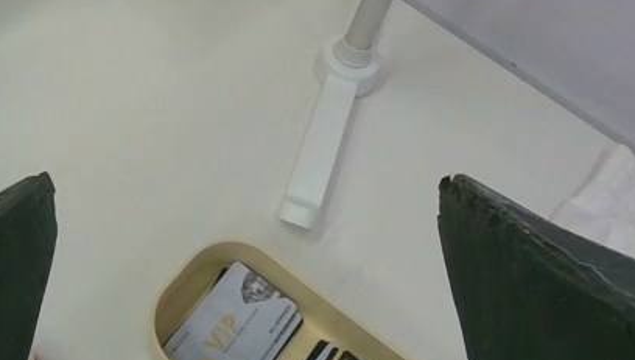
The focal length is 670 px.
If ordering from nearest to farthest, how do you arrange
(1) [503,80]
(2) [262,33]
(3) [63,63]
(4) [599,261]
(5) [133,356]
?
(4) [599,261] < (5) [133,356] < (3) [63,63] < (2) [262,33] < (1) [503,80]

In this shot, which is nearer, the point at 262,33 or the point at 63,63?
the point at 63,63

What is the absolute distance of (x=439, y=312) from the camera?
525 millimetres

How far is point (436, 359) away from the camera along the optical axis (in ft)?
1.652

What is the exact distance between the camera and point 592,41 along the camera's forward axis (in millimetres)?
663

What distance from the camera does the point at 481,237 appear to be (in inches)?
4.98

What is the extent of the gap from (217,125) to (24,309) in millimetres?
439

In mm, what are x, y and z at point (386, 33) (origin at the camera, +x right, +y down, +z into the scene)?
(68, -147, 672)

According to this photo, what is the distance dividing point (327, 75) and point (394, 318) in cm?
21.7

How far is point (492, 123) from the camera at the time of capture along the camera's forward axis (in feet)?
2.113

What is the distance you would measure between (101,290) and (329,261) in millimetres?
169

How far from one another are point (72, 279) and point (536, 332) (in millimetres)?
408

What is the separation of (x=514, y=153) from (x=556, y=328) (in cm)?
55.5

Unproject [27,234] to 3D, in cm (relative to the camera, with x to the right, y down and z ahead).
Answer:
(-5.6, 1.0, 12.5)

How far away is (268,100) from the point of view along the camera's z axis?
0.587m

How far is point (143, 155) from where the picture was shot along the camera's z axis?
52.3 cm

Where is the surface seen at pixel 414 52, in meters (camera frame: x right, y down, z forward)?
(0.095, -0.127, 0.668)

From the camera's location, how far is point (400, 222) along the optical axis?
1.829ft

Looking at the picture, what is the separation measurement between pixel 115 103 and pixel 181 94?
0.056 m

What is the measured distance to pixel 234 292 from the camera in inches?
18.41

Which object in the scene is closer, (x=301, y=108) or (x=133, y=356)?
(x=133, y=356)

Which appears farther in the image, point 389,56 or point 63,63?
point 389,56

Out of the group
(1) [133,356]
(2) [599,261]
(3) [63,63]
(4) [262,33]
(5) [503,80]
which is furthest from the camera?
(5) [503,80]
